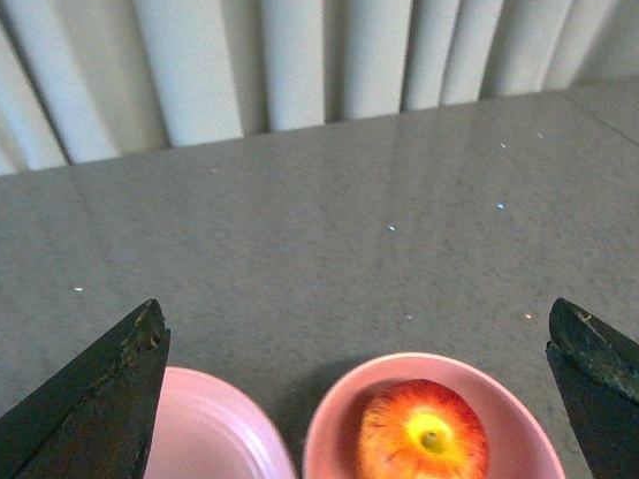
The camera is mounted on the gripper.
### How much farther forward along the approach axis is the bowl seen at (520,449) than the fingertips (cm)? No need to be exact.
8 centimetres

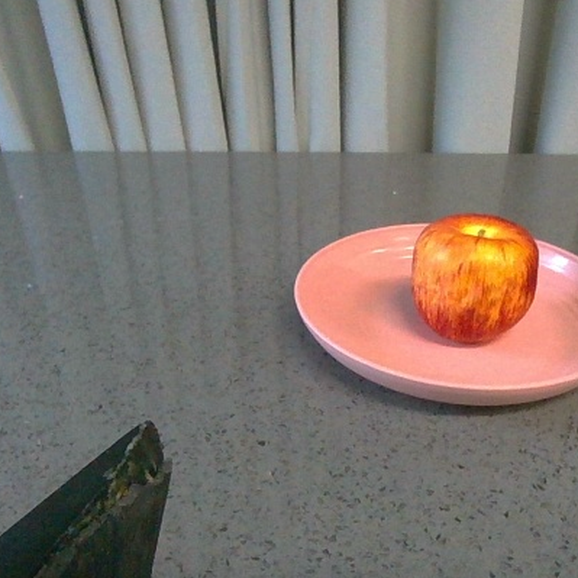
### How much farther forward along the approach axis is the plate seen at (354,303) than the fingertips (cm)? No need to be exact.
24 centimetres

